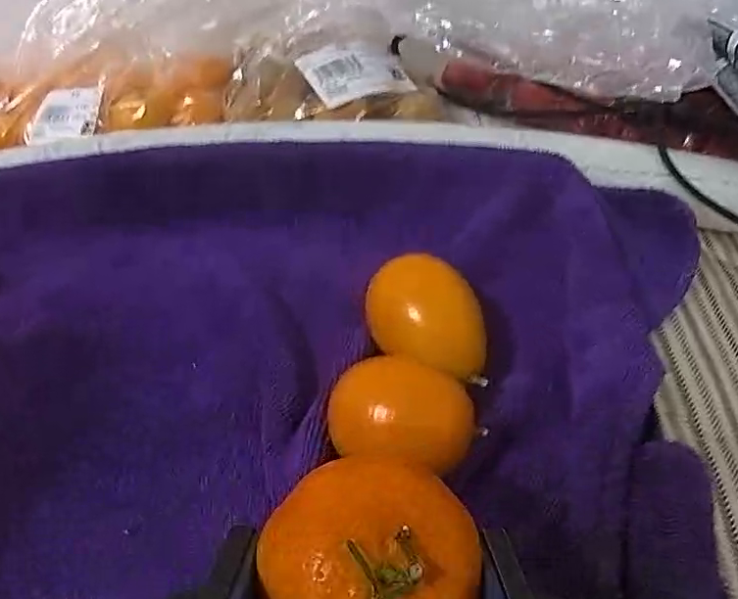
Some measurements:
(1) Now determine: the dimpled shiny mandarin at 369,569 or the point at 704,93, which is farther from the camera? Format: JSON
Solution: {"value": "point at 704,93"}
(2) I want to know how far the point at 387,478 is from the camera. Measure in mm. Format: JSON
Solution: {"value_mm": 104}
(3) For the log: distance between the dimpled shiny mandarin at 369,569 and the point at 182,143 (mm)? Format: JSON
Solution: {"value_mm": 195}
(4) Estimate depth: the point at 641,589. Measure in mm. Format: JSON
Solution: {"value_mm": 108}
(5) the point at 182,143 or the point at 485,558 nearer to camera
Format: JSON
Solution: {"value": "point at 485,558"}
